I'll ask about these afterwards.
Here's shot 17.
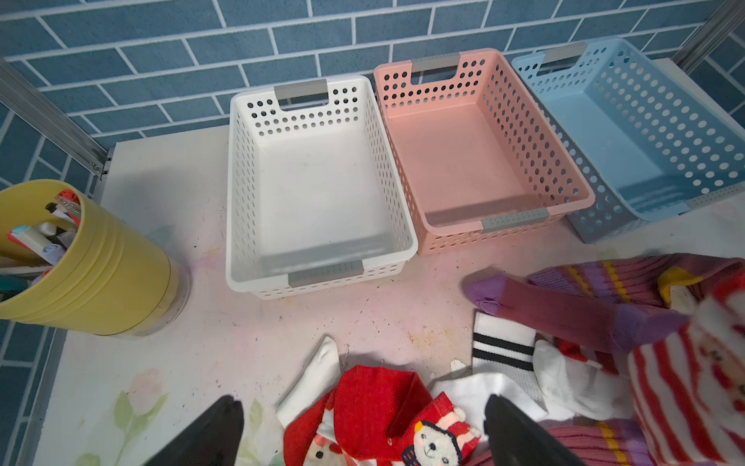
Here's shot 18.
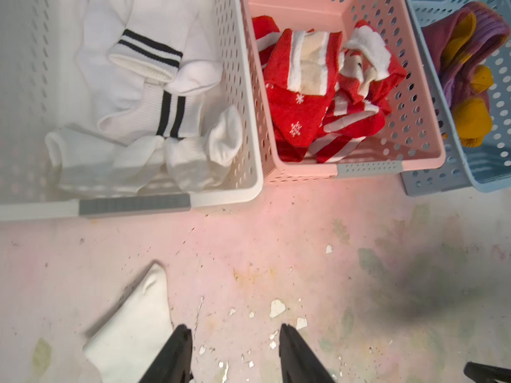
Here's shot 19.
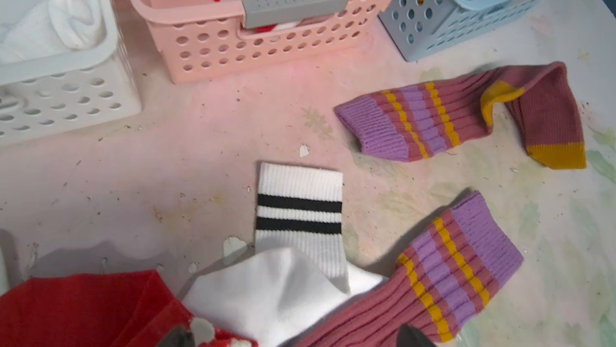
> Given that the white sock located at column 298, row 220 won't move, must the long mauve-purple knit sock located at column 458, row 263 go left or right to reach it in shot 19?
Left.
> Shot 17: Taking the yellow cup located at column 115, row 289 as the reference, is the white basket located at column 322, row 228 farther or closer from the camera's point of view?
Farther.
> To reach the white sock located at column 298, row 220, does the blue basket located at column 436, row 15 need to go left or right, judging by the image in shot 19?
Left.
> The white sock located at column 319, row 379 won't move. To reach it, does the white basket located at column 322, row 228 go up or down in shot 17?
Down.
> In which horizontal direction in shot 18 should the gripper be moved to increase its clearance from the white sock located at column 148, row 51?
Right.
